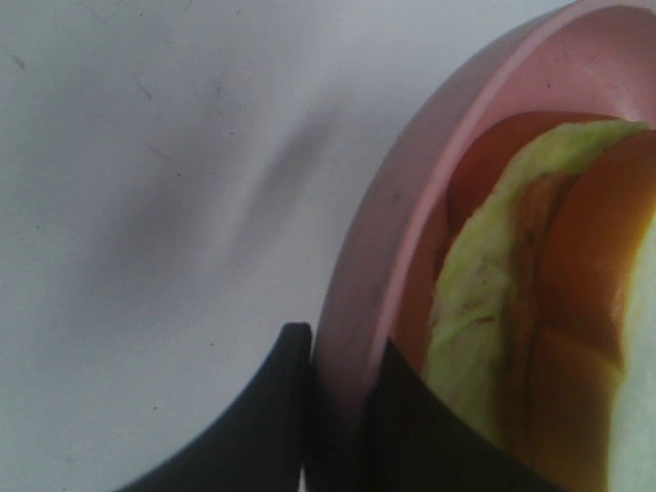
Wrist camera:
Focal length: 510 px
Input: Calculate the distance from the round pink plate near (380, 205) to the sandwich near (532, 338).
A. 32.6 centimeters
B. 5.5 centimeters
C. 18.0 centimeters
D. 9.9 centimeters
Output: B. 5.5 centimeters
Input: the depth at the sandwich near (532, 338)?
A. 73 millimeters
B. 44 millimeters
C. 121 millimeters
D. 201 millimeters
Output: C. 121 millimeters
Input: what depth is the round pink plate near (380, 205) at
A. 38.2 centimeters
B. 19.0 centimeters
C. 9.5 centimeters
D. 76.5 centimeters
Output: C. 9.5 centimeters
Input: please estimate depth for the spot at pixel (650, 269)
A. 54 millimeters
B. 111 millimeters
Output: B. 111 millimeters
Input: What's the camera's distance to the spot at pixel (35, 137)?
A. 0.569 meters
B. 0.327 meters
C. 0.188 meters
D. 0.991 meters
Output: C. 0.188 meters
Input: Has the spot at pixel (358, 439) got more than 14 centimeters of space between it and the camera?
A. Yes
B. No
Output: B. No
